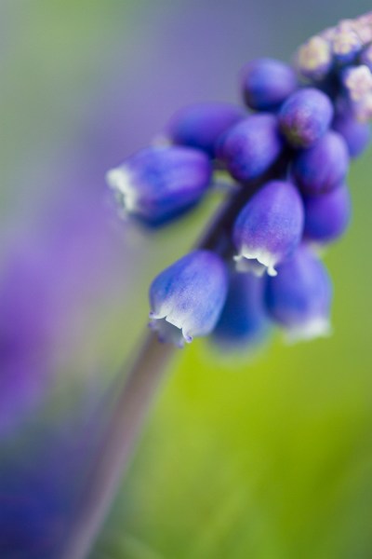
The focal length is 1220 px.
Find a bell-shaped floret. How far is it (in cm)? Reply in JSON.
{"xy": [161, 182], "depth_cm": 6.8}
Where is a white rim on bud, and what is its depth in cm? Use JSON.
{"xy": [124, 186], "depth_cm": 6.9}
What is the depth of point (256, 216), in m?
0.06
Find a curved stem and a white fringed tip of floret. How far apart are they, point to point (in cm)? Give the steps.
Curved stem: at (138, 402), depth ≈ 7.1 cm
White fringed tip of floret: at (256, 262), depth ≈ 6.4 cm
Offset across the image ≈ 1.0 cm
Depth offset = 7.1 − 6.4 = 0.7 cm
Straight-line distance = √(offset across the image² + depth offset²) = √(1.0² + 0.7²) = 1.2 cm
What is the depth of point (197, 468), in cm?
8.8
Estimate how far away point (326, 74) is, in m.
0.07
